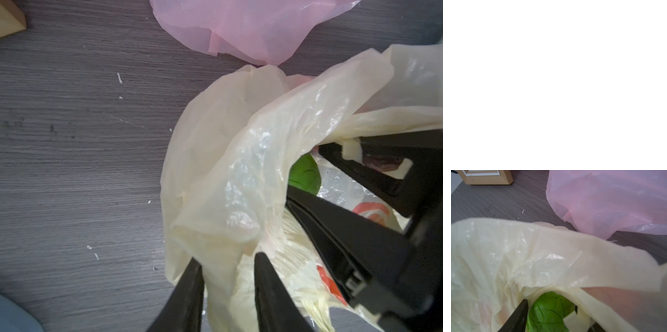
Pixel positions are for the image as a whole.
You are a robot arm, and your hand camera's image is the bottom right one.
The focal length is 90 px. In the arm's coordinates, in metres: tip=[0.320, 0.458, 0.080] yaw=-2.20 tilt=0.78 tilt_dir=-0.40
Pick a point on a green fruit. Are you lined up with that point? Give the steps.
Green fruit: at (547, 317)
Where the gripper would land if lowered straight down: (554, 303)
Offset right in the picture ~ -0.004 m
Offset up in the picture ~ -0.009 m
Picture right, in the arm's axes = (cos(yaw), sin(yaw)) = (cos(-2.20), sin(-2.20)) = (-0.589, -0.808)
Picture up, in the arm's axes = (-sin(yaw), cos(yaw)) = (0.808, -0.589)
Move = offset right * picture right + offset up * picture up = -0.004 * (-0.589, -0.808) + (-0.009) * (0.808, -0.589) = (-0.005, 0.009) m
New position = tip + move = (0.320, 0.458) + (-0.005, 0.009) = (0.315, 0.467) m
Length of the move = sqrt((-0.005)**2 + 0.009**2) = 0.010 m
Lined up (within 0.02 m)? 0.010 < 0.02, so yes
